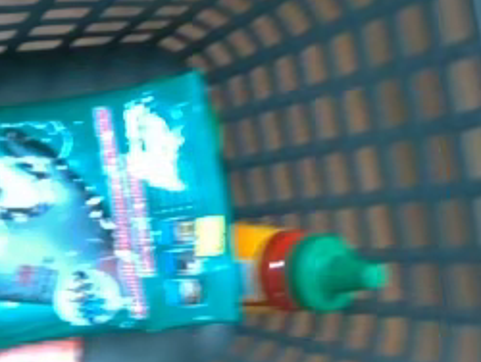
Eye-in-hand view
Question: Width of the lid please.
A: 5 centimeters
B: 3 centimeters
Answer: A

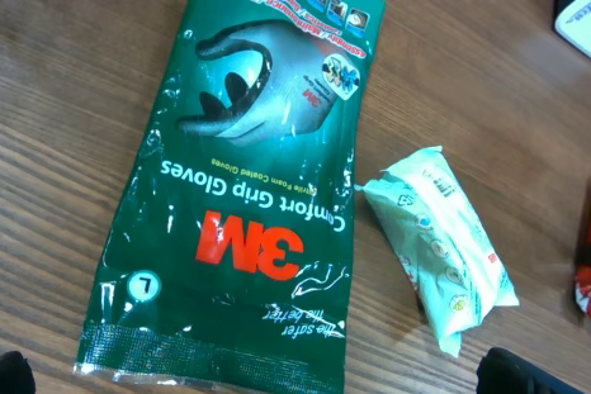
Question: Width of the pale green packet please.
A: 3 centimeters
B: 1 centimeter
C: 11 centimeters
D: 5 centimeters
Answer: D

